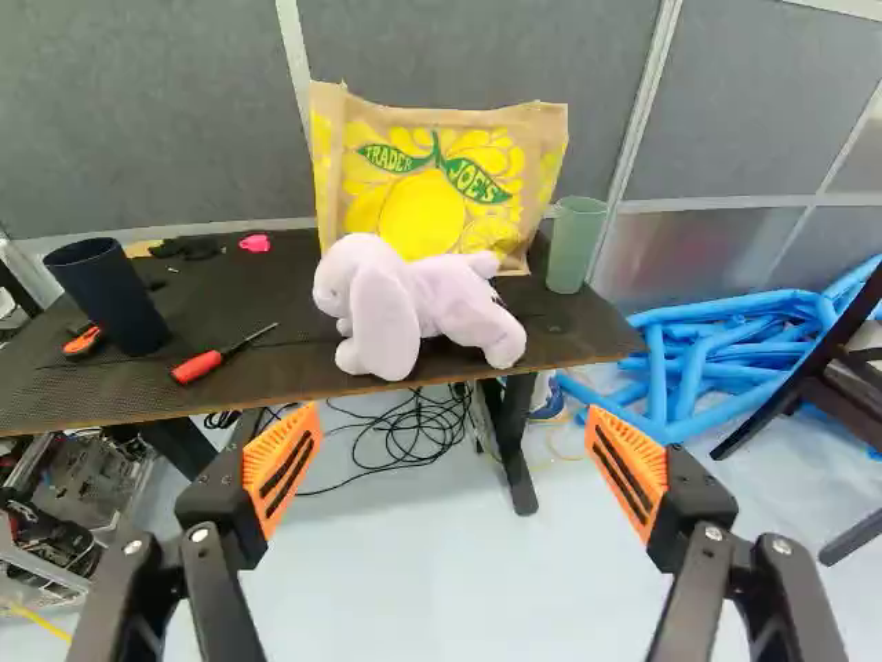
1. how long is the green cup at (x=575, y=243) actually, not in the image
Looks like 18.0 cm.
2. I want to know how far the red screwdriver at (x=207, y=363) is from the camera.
It's roughly 49.6 cm from the lens.
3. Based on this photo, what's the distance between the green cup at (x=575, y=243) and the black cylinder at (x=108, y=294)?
Looks like 73.4 cm.
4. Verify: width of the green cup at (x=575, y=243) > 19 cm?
No
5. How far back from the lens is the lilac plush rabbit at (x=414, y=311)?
About 43.4 cm.
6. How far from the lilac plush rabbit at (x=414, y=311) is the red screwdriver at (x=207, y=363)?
Roughly 33.3 cm in a straight line.
